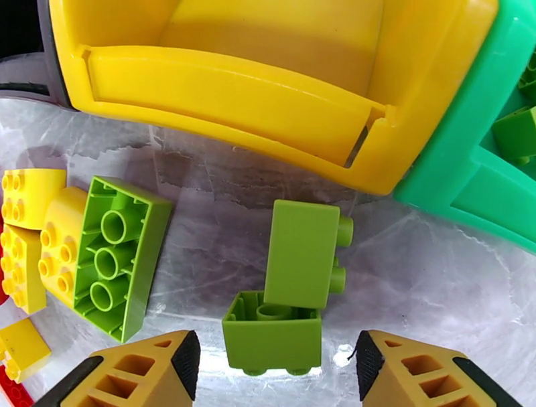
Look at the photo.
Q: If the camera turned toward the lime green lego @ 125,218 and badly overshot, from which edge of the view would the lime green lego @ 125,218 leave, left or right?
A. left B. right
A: B
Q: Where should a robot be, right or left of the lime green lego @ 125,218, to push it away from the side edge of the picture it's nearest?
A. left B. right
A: A
